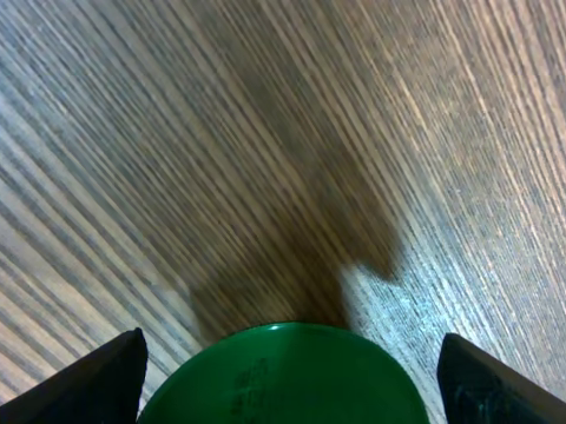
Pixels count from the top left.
(1) I need to know if the round green lid seen at column 271, row 352 is closer than 8 in to the camera. Reply YES or NO.
Solution: YES
(2) Is the spot at column 320, row 169 at less than 2 in from the camera? Reply YES or NO.
Solution: NO
(3) Which one is more in the foreground, the spot at column 309, row 94 or the spot at column 155, row 345?
Solution: The spot at column 309, row 94
(4) Under 2.3 in from the camera, the spot at column 281, row 333? Reply YES or NO.
Solution: NO
(5) Distance of the spot at column 301, row 343 from the lens? (Unit: inches) A rough figure will do.
Solution: ~4 in
(6) how far away is the spot at column 77, row 320 from the camera in this shot
(Unit: inches) A rough figure will do.
Solution: ~4 in
(7) distance from camera to the spot at column 383, row 227? (Unit: inches) A rough figure will do.
Solution: ~4 in
